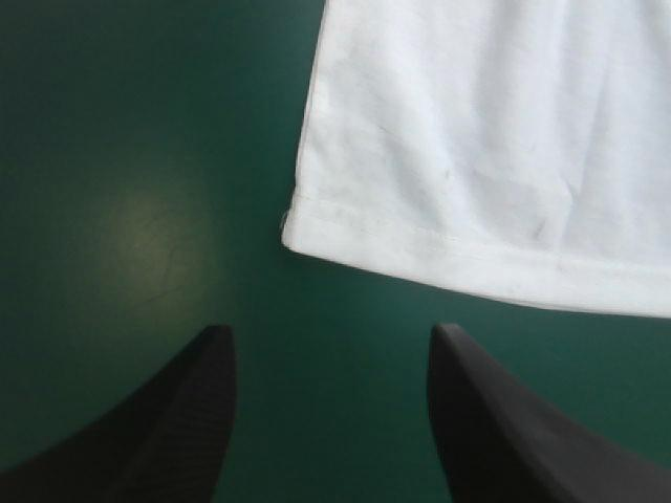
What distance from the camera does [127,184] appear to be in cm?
22.8

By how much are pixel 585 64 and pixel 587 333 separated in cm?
11.5

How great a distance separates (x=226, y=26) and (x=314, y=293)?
120mm

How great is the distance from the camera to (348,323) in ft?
0.770

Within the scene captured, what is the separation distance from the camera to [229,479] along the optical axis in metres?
0.250

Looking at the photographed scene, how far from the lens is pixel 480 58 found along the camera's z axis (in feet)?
0.696

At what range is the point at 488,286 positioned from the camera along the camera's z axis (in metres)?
0.225

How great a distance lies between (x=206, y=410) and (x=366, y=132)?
147 millimetres

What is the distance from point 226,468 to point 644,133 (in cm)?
23.8

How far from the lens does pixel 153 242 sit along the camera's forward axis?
231 millimetres

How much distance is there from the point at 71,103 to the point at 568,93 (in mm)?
208

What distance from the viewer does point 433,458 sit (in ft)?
0.800

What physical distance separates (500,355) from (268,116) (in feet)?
0.481

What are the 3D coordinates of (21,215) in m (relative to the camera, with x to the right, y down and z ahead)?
(-0.137, -0.005, 0.232)

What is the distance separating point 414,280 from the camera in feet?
0.739

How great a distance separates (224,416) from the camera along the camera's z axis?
108 millimetres

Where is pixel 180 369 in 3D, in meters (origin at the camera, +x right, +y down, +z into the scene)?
(-0.027, 0.026, 0.094)

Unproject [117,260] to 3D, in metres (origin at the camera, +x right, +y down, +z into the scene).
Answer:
(-0.095, 0.016, 0.234)
